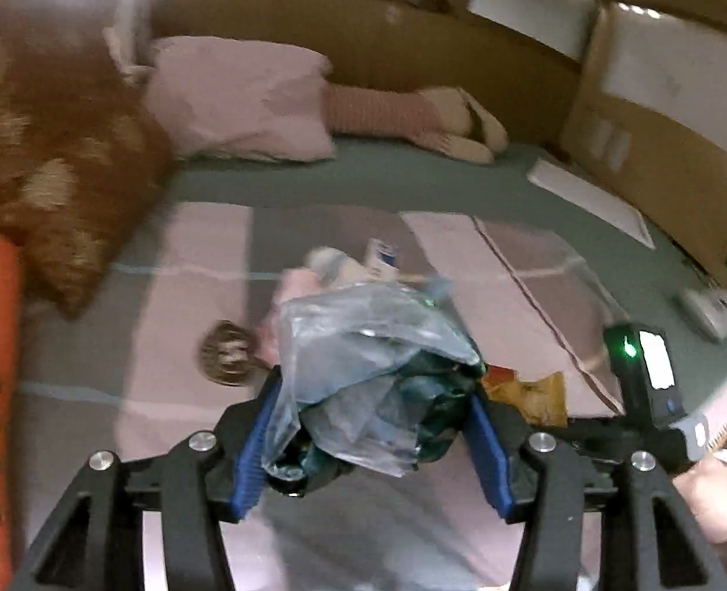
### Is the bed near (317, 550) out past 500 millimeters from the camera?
no

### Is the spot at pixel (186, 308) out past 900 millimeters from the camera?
no

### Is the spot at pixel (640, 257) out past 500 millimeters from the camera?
yes

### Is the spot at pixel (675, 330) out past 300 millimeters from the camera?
yes

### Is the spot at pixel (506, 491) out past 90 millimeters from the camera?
no

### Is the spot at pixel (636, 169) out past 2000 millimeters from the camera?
no

